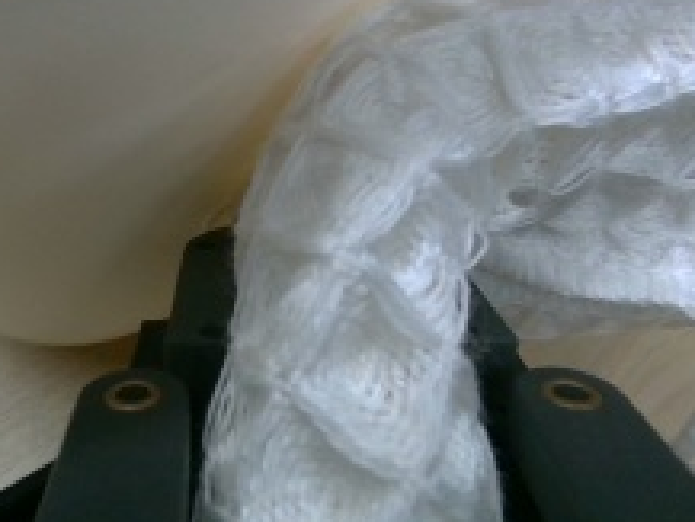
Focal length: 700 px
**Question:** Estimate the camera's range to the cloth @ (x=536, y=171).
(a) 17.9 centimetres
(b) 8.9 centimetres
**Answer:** (b)

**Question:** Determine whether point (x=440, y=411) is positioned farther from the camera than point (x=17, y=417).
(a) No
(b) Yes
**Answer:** (a)

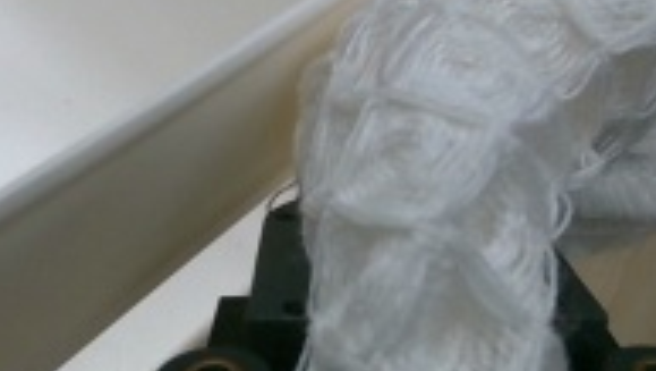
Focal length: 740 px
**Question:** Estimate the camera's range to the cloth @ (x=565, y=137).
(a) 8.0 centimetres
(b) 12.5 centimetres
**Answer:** (a)

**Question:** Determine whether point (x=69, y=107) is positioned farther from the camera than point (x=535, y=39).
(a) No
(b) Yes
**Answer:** (b)

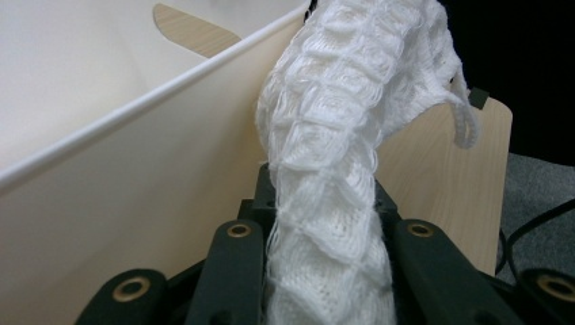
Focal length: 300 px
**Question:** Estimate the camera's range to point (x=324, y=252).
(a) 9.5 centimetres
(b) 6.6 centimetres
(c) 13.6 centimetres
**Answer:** (b)

